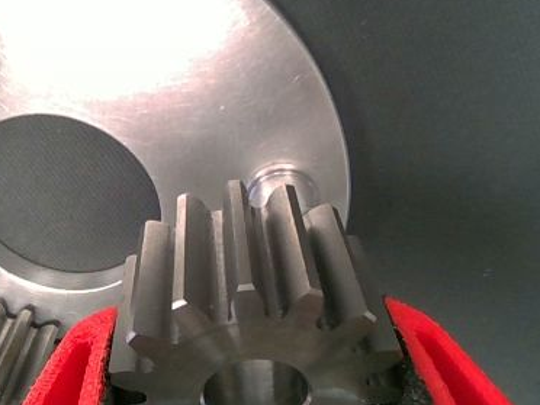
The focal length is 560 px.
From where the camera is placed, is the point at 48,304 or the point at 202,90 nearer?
the point at 202,90

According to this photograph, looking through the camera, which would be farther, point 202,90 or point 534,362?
point 534,362

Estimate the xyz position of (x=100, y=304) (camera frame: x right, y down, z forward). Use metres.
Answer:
(-0.044, 0.026, 0.142)

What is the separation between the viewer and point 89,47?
106 mm

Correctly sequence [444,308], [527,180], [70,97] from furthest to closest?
1. [444,308]
2. [527,180]
3. [70,97]

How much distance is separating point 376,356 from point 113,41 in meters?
0.074

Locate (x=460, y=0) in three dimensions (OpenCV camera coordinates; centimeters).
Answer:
(3.7, -4.0, 11.4)

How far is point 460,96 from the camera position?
125 mm

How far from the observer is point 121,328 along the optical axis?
8.1cm

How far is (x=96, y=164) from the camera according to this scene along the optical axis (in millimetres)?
128

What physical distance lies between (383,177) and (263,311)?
0.069 meters

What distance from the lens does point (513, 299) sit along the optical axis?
0.515 feet

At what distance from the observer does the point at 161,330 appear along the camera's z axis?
75 millimetres

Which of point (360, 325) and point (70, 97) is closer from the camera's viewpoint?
point (360, 325)

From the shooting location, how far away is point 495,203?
14.0 cm

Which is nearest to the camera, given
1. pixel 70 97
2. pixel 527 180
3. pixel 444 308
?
pixel 70 97

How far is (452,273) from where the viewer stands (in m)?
0.151

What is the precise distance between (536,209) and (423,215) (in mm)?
26

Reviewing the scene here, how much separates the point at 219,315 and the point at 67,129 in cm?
6.9

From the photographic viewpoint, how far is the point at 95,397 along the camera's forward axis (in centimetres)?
7.1

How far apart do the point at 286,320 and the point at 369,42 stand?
2.62 inches

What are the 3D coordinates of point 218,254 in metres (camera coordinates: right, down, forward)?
(-0.008, 0.008, 0.084)

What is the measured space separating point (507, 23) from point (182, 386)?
94 mm
